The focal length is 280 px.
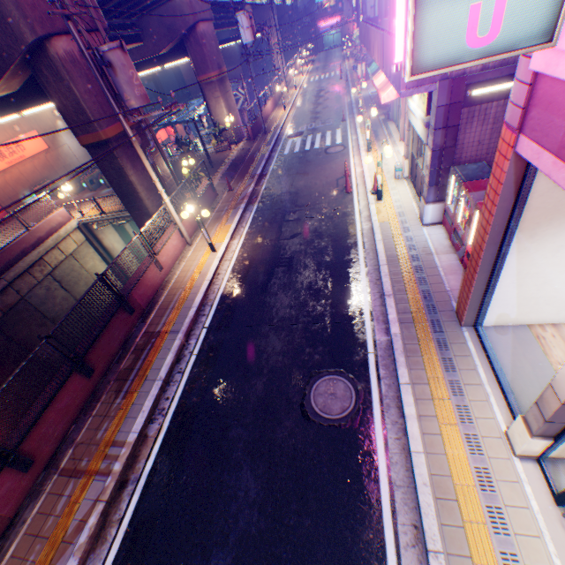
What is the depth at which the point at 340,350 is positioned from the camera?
7.58m

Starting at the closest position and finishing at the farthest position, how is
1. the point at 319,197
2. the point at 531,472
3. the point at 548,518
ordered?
1. the point at 548,518
2. the point at 531,472
3. the point at 319,197

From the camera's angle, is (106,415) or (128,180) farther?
(128,180)

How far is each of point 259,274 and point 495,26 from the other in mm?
8812

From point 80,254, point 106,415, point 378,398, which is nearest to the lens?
point 378,398

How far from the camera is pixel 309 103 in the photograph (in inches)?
1196

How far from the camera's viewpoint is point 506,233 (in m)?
5.12

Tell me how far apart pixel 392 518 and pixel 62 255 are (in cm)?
2161

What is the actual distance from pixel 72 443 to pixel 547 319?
39.0ft

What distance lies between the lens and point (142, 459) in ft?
21.9

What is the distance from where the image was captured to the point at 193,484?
6039 mm

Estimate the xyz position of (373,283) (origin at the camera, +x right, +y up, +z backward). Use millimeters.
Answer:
(2919, -42, -9023)

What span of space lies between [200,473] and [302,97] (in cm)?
3828

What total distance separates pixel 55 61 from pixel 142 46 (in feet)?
46.1

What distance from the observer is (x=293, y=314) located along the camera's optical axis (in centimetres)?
889

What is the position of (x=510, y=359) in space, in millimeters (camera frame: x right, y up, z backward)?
(4986, -1688, -6172)

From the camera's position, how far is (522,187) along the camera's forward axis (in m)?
4.54

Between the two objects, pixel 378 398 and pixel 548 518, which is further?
pixel 378 398

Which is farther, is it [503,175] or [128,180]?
[128,180]

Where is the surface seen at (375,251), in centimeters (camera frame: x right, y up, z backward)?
(335, 113, -1016)

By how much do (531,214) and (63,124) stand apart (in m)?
36.8

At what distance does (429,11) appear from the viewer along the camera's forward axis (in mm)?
2727

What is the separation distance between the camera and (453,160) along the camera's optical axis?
875cm
